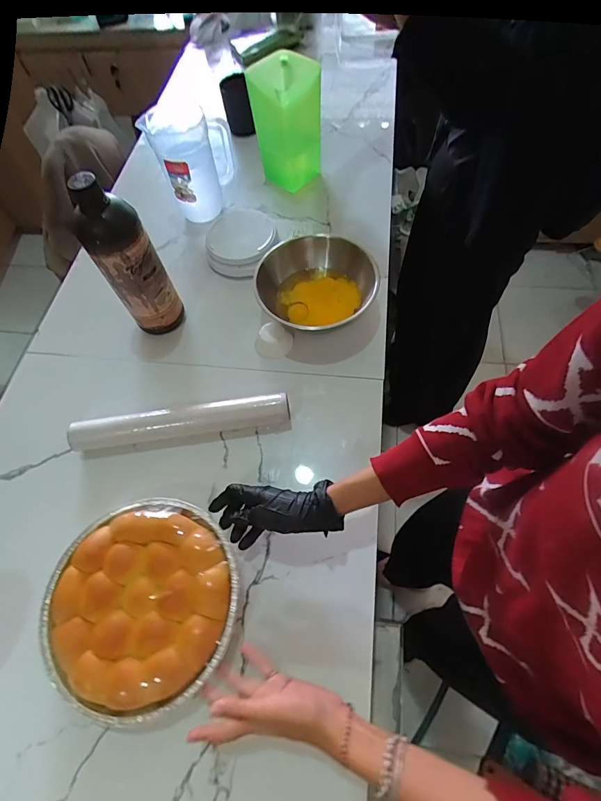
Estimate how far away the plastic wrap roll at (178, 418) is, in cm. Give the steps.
Endpoints: (67, 439), (289, 407)
True size ≈ 32.4 cm
Size in the image = √((289 - 67)² + (439 - 407)²) = 224 px
Focal length ≈ 390 px
Distance = focal length · true size / size in the image = 390 · 32.4 / 224 = 56.4 cm
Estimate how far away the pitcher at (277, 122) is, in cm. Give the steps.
Endpoints: (287, 49), (286, 191)
True size ≈ 28.7 cm
Size in the image = √((287 - 286)² + (191 - 49)²) = 142 px
Distance = focal length · true size / size in the image = 390 · 28.7 / 142 = 78.8 cm
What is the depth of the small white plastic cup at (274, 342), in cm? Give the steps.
Endpoints: (255, 340), (293, 340)
True size ≈ 6.1 cm
Size in the image = 293 - 255 = 38 px
Distance = focal length · true size / size in the image = 390 · 6.1 / 38 = 62.6 cm
